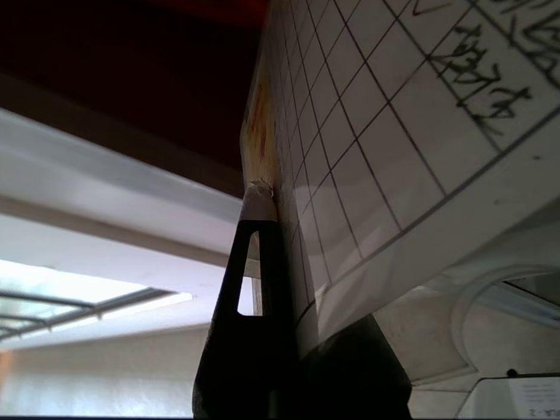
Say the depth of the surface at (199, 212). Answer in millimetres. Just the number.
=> 790
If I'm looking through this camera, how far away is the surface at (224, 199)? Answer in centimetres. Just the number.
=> 72.2
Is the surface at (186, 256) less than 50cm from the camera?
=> No.
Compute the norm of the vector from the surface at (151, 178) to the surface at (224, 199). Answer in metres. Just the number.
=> 0.140
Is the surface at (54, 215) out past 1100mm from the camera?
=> No.
